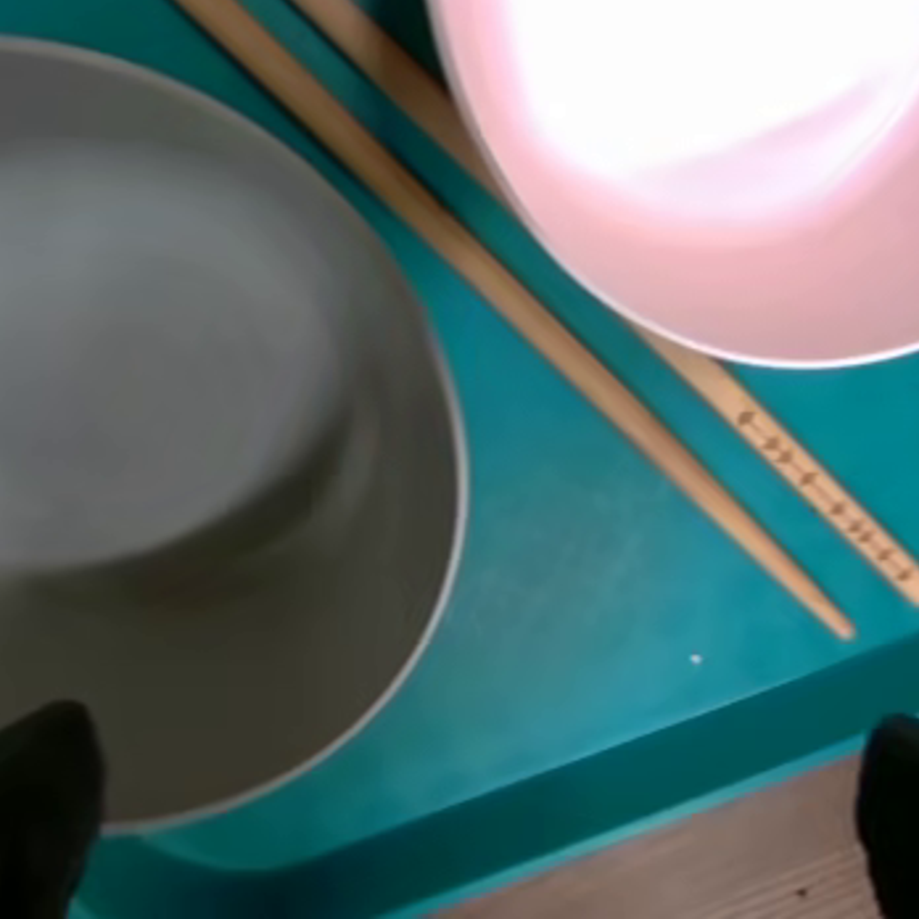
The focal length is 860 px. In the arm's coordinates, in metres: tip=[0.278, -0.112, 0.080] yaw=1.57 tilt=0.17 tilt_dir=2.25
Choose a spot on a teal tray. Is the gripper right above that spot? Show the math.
Teal tray: pixel (613, 577)
Going straight down, the gripper lands at: (440, 565)
Error right in the image ≈ 0.043 m
Error up in the image ≈ -0.029 m
Image right, in the arm's axes = (cos(yaw), sin(yaw)) = (cos(1.57), sin(1.57)) = (0.001, 1.000)
Image up, in the arm's axes = (-sin(yaw), cos(yaw)) = (-1.000, 0.001)
Move = error right × image right + error up × image up = 0.043 × (0.001, 1.000) + (-0.029) × (-1.000, 0.001) = (0.029, 0.043) m
Goal = tip + move = (0.278, -0.112) + (0.029, 0.043) = (0.307, -0.069) m
Length of the move = √(0.029² + 0.043²) = 0.052 m
Lined up (within 0.02 m)? 0.052 ≥ 0.02, so no
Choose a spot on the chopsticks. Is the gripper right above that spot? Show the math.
Chopsticks: pixel (534, 326)
Going straight down, the gripper lands at: (440, 565)
Error right in the image ≈ 0.022 m
Error up in the image ≈ 0.029 m
Image right, in the arm's axes = (cos(yaw), sin(yaw)) = (cos(1.57), sin(1.57)) = (0.001, 1.000)
Image up, in the arm's axes = (-sin(yaw), cos(yaw)) = (-1.000, 0.001)
Move = error right × image right + error up × image up = 0.022 × (0.001, 1.000) + 0.029 × (-1.000, 0.001) = (-0.029, 0.022) m
Goal = tip + move = (0.278, -0.112) + (-0.029, 0.022) = (0.249, -0.090) m
Length of the move = √((-0.029)² + 0.022²) = 0.036 m
Lined up (within 0.02 m)? 0.036 ≥ 0.02, so no
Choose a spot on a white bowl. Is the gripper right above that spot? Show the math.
White bowl: pixel (33, 421)
Going straight down, the gripper lands at: (440, 565)
Error right in the image ≈ -0.075 m
Error up in the image ≈ 0.012 m
Image right, in the arm's axes = (cos(yaw), sin(yaw)) = (cos(1.57), sin(1.57)) = (0.001, 1.000)
Image up, in the arm's axes = (-sin(yaw), cos(yaw)) = (-1.000, 0.001)
Move = error right × image right + error up × image up = -0.075 × (0.001, 1.000) + 0.012 × (-1.000, 0.001) = (-0.012, -0.075) m
Goal = tip + move = (0.278, -0.112) + (-0.012, -0.075) = (0.266, -0.187) m
Length of the move = √((-0.012)² + (-0.075)²) = 0.076 m
Lined up (within 0.02 m)? 0.076 ≥ 0.02, so no
